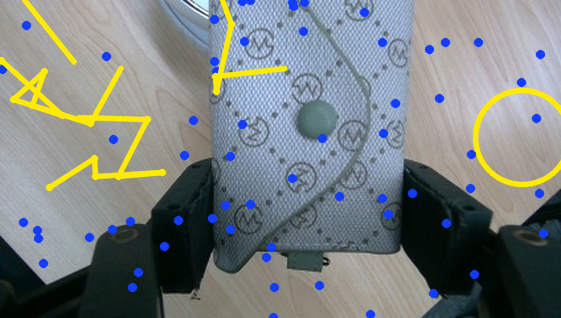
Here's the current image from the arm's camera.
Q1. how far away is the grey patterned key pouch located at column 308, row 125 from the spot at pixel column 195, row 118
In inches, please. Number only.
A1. 5.9

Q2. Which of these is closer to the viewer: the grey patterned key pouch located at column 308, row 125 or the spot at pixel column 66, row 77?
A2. grey patterned key pouch located at column 308, row 125

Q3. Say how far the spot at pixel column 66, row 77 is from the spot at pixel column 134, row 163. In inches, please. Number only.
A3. 2.7

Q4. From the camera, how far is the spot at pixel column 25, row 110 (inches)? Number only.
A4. 7.2

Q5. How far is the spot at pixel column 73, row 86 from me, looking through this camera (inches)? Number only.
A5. 7.4

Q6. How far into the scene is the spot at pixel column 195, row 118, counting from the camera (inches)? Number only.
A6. 8.2

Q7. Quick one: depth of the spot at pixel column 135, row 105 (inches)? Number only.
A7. 7.8

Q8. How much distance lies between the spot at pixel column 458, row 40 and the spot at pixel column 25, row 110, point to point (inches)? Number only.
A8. 13.7

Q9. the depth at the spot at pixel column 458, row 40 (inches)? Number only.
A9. 10.4

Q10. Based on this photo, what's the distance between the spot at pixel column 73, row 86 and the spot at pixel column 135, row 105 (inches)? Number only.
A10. 1.5

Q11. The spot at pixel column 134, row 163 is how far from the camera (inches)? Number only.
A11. 7.9

